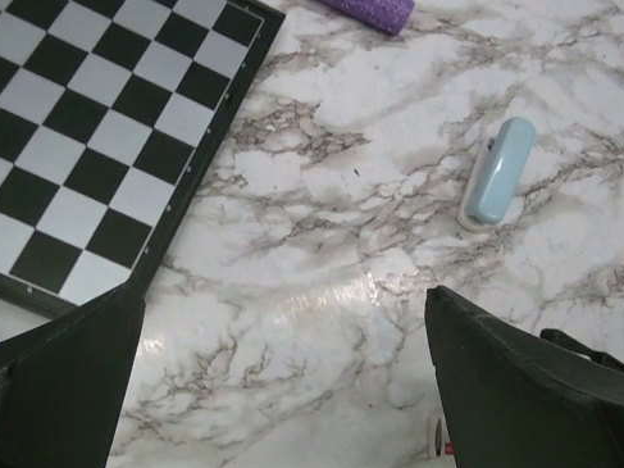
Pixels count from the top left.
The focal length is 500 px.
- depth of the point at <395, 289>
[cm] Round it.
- 43 cm
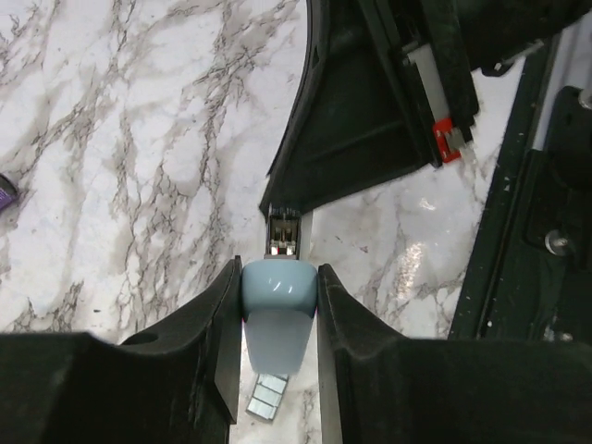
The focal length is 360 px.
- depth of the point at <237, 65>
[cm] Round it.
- 44 cm
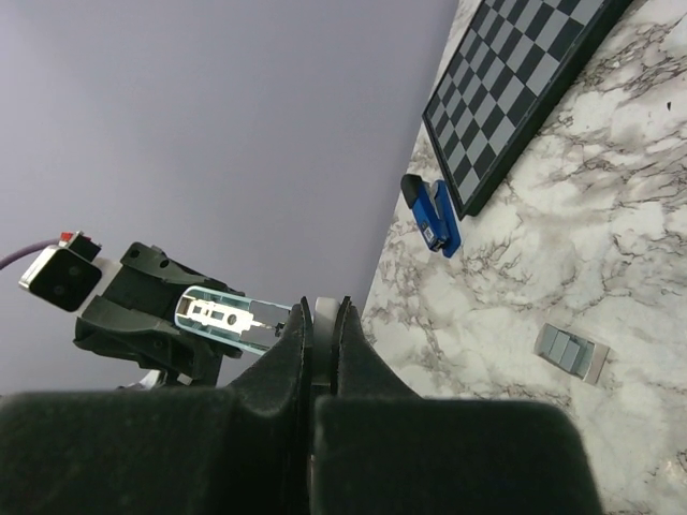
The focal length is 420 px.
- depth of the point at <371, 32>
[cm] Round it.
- 80 cm
